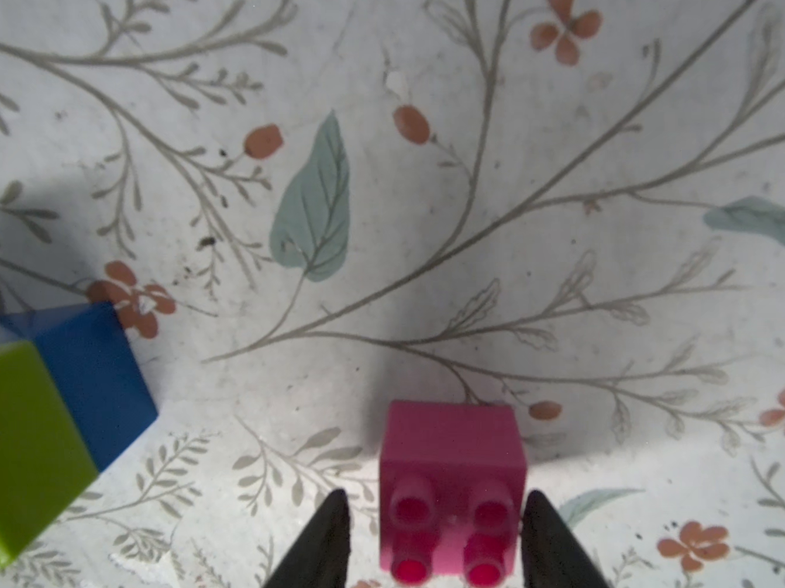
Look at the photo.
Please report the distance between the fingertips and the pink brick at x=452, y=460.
0.020 meters
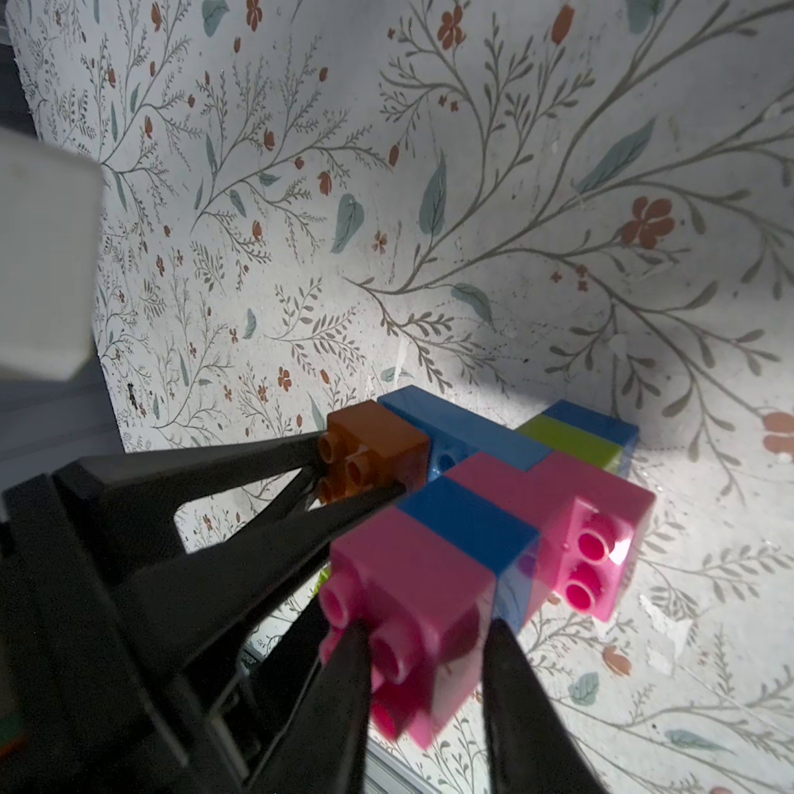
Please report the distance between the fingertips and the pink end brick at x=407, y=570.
0.017 meters
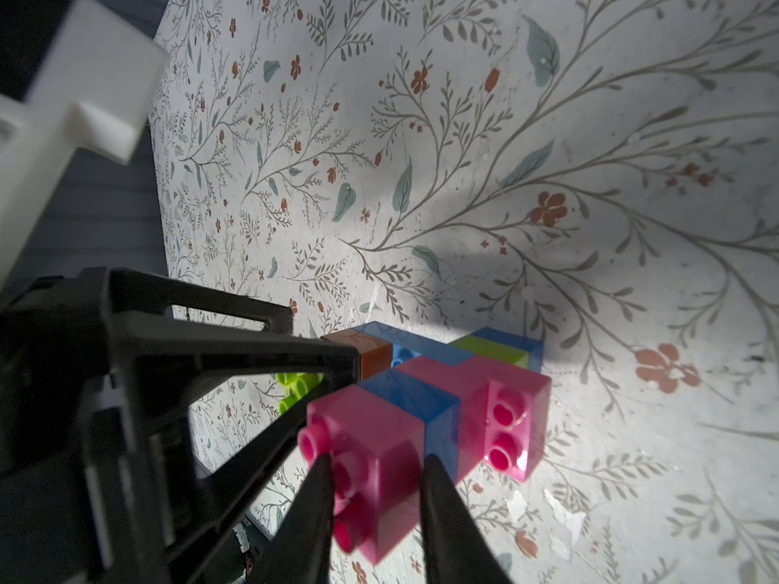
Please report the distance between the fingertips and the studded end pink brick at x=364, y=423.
0.016 meters
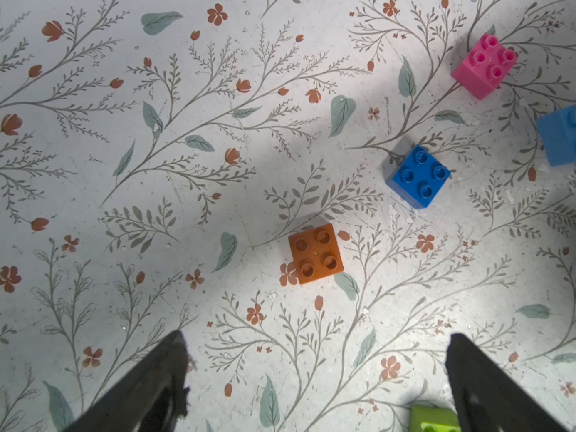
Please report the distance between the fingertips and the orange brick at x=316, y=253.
0.095 meters
